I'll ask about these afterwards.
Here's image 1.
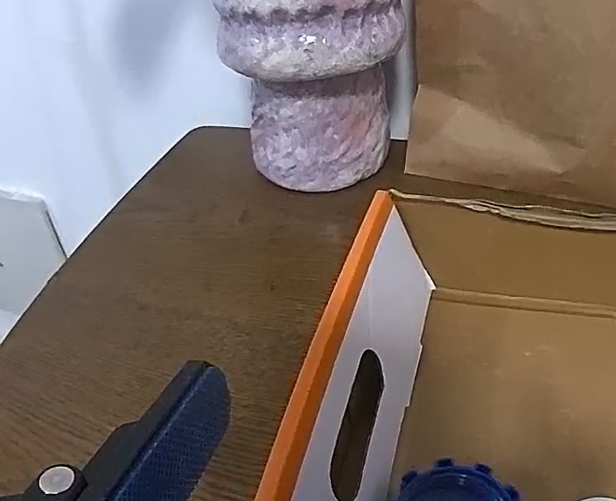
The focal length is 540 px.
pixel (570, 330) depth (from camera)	10 inches
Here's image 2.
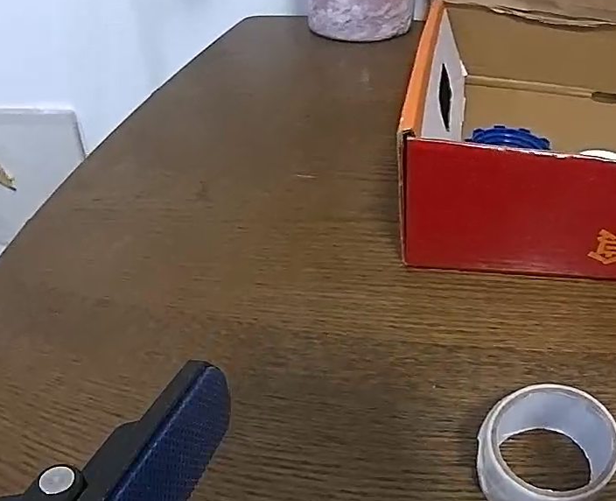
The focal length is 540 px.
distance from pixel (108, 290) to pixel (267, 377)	4 inches
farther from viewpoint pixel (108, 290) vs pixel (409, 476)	pixel (108, 290)
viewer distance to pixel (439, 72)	12 inches
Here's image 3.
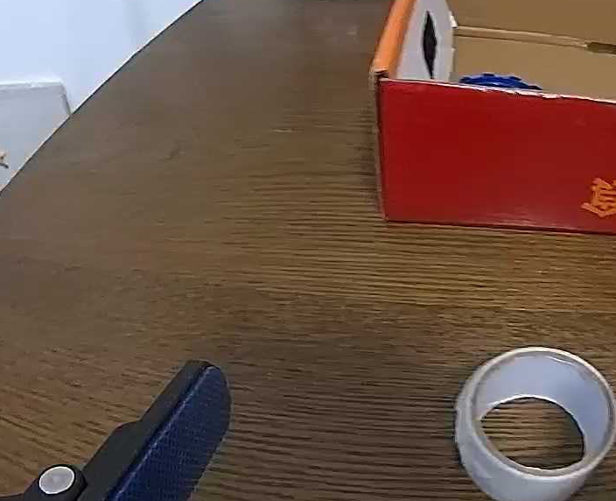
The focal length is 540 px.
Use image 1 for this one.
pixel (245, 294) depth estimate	13 inches
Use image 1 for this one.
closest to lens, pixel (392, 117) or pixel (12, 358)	pixel (12, 358)
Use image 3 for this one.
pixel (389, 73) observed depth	8 inches
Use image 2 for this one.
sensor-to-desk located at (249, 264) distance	10 inches
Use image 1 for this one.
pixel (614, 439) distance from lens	8 inches
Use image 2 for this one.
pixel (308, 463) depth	7 inches
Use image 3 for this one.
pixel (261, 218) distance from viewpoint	10 inches
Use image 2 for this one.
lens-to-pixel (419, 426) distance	7 inches
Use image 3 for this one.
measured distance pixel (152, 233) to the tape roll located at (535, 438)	7 inches
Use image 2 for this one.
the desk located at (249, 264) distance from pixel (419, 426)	5 inches
